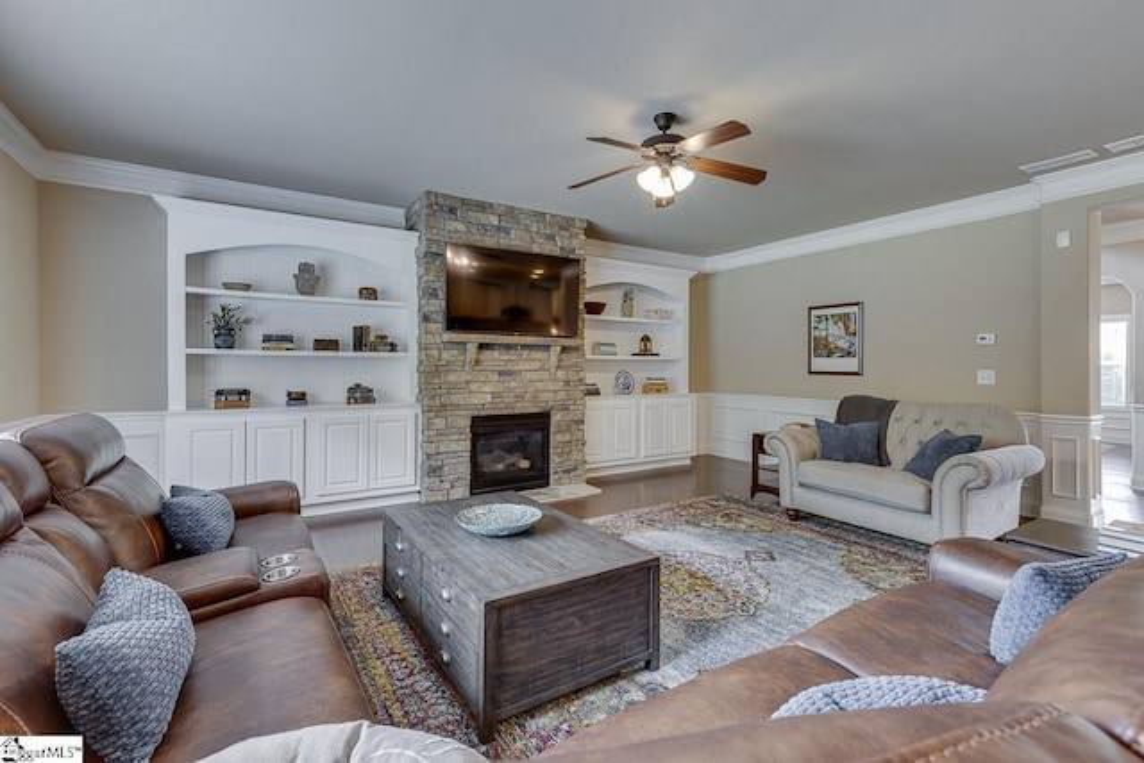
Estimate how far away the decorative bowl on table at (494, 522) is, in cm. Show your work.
Opposite edges: (455, 516), (543, 516)
Physical size: about 39.9 cm
Size in pixels = 543 - 455 = 88 px
Focal length: about 530 px
Distance from the camera = focal length * physical size / size in pixels = 530 * 39.9 / 88 = 240.3 cm
